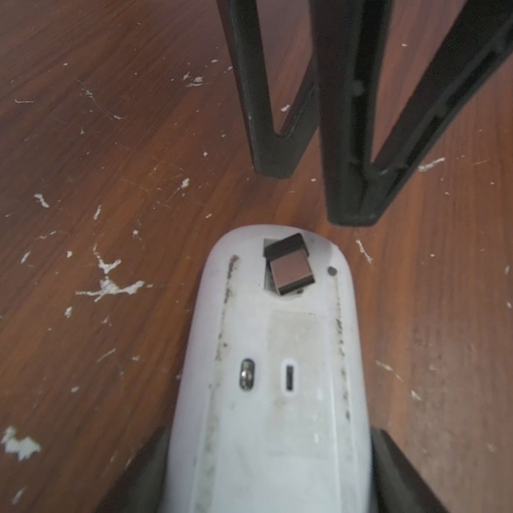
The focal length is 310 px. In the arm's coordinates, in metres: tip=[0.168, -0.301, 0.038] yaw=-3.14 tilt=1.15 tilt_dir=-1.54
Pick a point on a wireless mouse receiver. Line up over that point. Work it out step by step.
Wireless mouse receiver: at (288, 264)
Going straight down, the gripper lands at: (269, 431)
Offset right in the image ≈ 0.008 m
Offset up in the image ≈ 0.047 m
Image right, in the arm's axes = (cos(yaw), sin(yaw)) = (cos(-3.14), sin(-3.14)) = (-1.000, -0.002)
Image up, in the arm's axes = (-sin(yaw), cos(yaw)) = (0.002, -1.000)
Move = offset right × image right + offset up × image up = 0.008 × (-1.000, -0.002) + 0.047 × (0.002, -1.000) = (-0.008, -0.047) m
New position = tip + move = (0.168, -0.301) + (-0.008, -0.047) = (0.160, -0.348) m
Length of the move = √((-0.008)² + (-0.047)²) = 0.048 m
Lined up already (within 0.02 m)? 0.048 ≥ 0.02, so no
